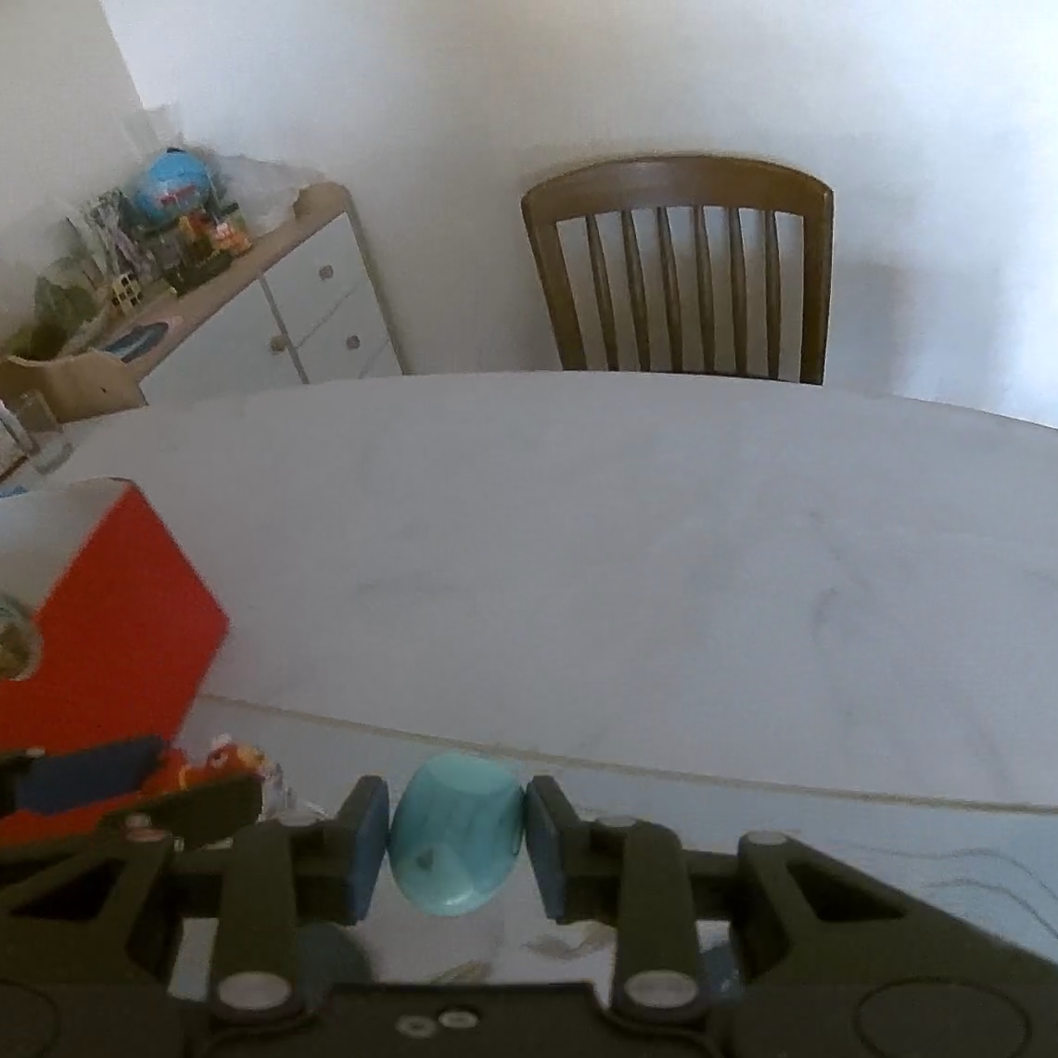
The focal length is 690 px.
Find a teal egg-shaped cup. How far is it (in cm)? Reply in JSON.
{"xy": [456, 847], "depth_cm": 12.5}
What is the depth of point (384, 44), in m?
0.765
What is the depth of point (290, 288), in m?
0.893
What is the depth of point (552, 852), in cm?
10.6
